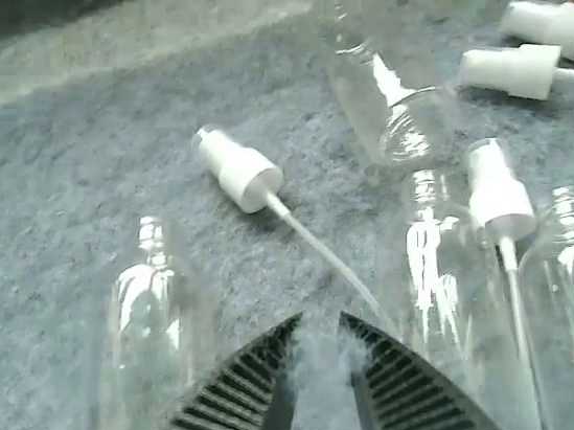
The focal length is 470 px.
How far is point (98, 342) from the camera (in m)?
0.189
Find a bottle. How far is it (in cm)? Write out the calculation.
Pixel: (159, 347)
Edge pixels: (106, 332), (214, 347)
Size in pixels = sqrt((214 - 106)^2 + (347 - 332)^2) = 109 px
Real size: about 4.6 cm
Distance from the camera = focal length * real size / size in pixels = 470 * 4.6 / 109 = 19.8 cm
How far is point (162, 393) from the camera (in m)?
0.177
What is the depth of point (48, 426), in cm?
17.6
